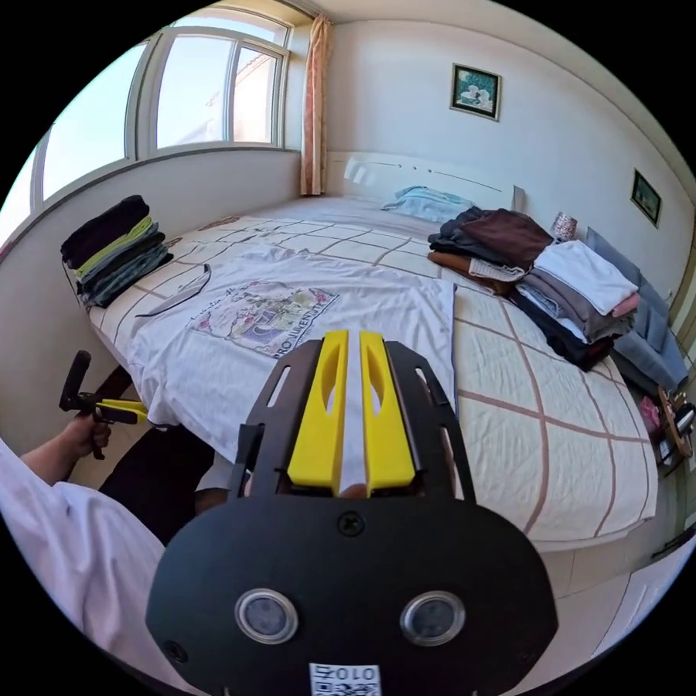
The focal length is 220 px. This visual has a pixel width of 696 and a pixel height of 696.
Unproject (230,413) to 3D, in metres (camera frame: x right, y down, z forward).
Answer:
(-0.175, 0.093, 0.284)

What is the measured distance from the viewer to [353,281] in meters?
0.519

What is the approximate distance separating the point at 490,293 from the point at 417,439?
0.696 metres

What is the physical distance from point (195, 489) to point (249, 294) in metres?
0.496

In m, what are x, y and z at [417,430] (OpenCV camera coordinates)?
(0.025, 0.029, 0.070)

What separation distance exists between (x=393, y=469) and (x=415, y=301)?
461 millimetres

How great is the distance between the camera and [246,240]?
0.795 m

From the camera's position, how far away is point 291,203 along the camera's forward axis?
160.8 centimetres

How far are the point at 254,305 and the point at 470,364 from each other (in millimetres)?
427

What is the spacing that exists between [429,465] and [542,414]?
0.365m

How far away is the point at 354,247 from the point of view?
75.1cm

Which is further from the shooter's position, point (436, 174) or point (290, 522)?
point (436, 174)

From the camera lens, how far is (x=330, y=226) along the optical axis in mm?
979

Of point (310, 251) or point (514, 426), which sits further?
point (310, 251)

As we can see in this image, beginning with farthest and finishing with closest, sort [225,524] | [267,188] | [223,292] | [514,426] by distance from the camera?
[267,188], [223,292], [514,426], [225,524]

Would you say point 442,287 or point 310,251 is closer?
point 442,287

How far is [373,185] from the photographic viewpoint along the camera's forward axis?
6.242 ft

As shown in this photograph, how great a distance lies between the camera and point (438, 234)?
2.307ft

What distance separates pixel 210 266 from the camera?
1.956 ft

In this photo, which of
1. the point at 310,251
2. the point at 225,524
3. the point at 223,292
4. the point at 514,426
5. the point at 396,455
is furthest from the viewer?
the point at 310,251

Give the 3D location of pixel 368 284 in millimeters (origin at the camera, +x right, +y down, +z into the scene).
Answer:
(49, -156, 517)

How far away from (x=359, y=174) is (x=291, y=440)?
260.4 cm

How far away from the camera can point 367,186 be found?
1.926 metres
